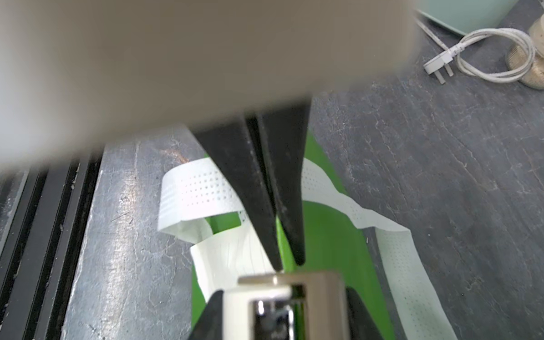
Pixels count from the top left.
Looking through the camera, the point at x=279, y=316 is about 6.8 cm away.
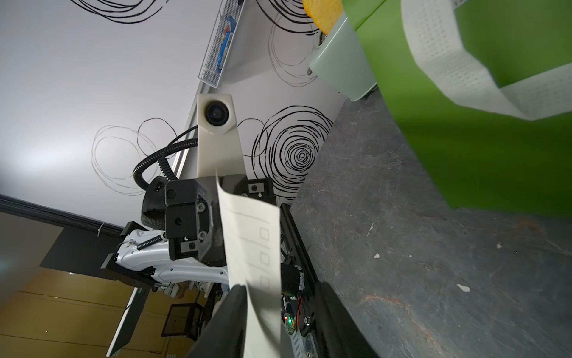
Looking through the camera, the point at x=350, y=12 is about 17.8 cm away.
